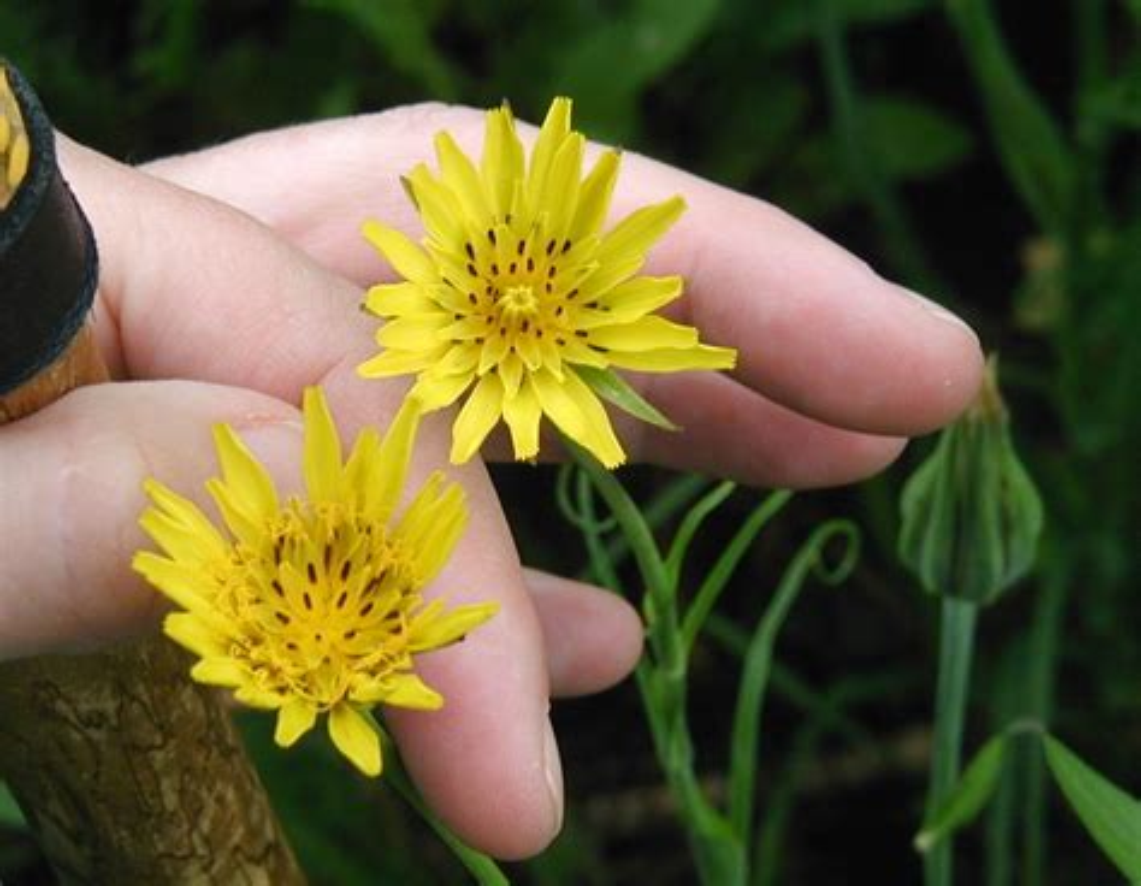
**Question:** How far off is the yellow petal at (393, 461) from whoever took this picture?
A. 10.2 cm
B. 41.5 cm
C. 26.0 cm
D. 16.3 cm
**Answer:** C. 26.0 cm

**Question:** Give the range difference of the green seed pod at (971, 506) relative to pixel (275, 499).
A. 3.9 cm
B. 6.2 cm
C. 15.3 cm
D. 9.7 cm
**Answer:** B. 6.2 cm

**Question:** From this vantage point, how far off is the yellow flower at (314, 581)?
A. 49.2 cm
B. 26.5 cm
**Answer:** B. 26.5 cm

**Question:** How much distance separates the camera from pixel (318, 468)?
A. 25.9 cm
B. 128.8 cm
C. 75.5 cm
D. 44.2 cm
**Answer:** A. 25.9 cm

**Question:** Is pixel (316, 497) less than 60 cm away from where the picture was taken?
A. Yes
B. No
**Answer:** A. Yes

**Question:** Let me know the depth of pixel (3, 709).
A. 26.5 cm
B. 17.1 cm
C. 11.0 cm
**Answer:** A. 26.5 cm

**Question:** What's the spatial distance between the yellow flower at (314, 581) and the green seed pod at (971, 506)?
A. 2.5 cm
B. 4.7 cm
C. 9.0 cm
**Answer:** C. 9.0 cm

